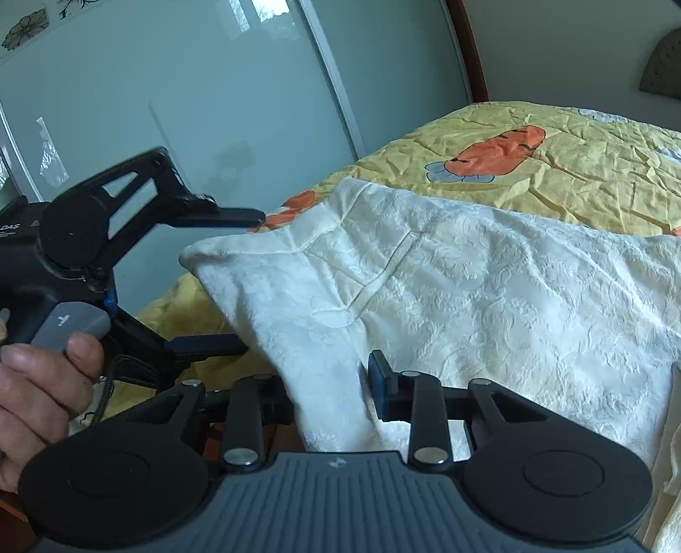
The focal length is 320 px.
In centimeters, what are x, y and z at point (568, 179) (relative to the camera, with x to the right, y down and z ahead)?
(23.1, -9.9, 26.0)

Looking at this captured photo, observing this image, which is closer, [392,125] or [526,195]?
[526,195]

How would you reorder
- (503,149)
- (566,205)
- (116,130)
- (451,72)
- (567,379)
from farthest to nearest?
(451,72)
(116,130)
(503,149)
(566,205)
(567,379)

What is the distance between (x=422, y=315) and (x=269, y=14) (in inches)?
32.02

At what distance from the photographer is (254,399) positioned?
80 mm

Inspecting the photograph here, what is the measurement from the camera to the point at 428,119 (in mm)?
1092

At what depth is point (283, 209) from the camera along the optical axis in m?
0.382

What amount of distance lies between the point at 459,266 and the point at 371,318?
0.064 meters

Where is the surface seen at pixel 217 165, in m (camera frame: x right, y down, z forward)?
(-0.270, -0.247, 0.654)

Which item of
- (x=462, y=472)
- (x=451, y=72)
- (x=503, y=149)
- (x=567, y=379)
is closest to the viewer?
(x=462, y=472)

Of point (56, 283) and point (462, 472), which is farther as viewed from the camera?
point (56, 283)

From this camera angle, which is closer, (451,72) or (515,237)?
(515,237)

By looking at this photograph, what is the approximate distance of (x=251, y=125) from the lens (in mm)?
672

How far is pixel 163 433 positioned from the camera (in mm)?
57

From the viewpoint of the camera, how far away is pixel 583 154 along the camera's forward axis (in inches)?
11.51

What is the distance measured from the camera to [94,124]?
1.467 feet

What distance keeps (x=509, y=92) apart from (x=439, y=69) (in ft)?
1.185

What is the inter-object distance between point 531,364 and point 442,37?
1419mm

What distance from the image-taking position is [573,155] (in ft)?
0.965

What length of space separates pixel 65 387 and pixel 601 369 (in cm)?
28.2

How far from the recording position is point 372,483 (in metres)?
0.049

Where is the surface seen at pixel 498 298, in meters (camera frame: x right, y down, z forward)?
(0.091, 0.012, 0.172)

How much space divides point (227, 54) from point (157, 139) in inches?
9.84
